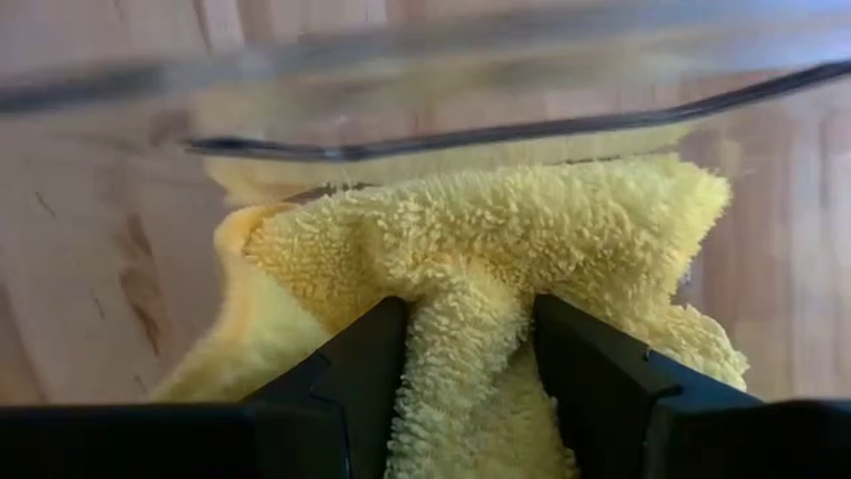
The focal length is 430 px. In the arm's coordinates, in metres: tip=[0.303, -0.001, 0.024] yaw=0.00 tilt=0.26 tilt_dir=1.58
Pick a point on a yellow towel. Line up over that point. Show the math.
Yellow towel: at (533, 253)
Where the gripper would land: (474, 313)
Error right in the image ~ 0.014 m
Error up in the image ~ 0.016 m
Image right, in the arm's axes = (cos(yaw), sin(yaw)) = (cos(0.00), sin(0.00)) = (1.000, 0.000)
Image up, in the arm's axes = (-sin(yaw), cos(yaw)) = (0.000, 1.000)
Move = error right * image right + error up * image up = 0.014 * (1.000, 0.000) + 0.016 * (0.000, 1.000) = (0.014, 0.016) m
New position = tip + move = (0.303, -0.001) + (0.014, 0.016) = (0.317, 0.015) m
Distance to move = sqrt(0.014**2 + 0.016**2) = 0.021 m
Already lined up (within 0.02 m)? 0.021 >= 0.02, so no
